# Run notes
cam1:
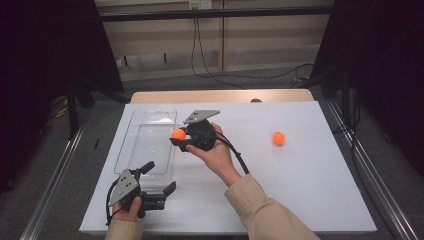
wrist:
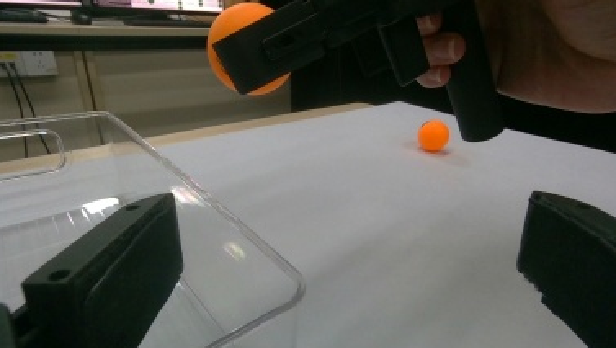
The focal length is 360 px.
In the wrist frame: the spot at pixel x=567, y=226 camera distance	0.074 m
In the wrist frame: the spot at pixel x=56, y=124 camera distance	0.263 m
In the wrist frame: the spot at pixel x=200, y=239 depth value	0.179 m
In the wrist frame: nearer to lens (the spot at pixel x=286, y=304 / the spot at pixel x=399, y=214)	The spot at pixel x=286, y=304
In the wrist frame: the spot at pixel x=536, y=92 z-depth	0.185 m
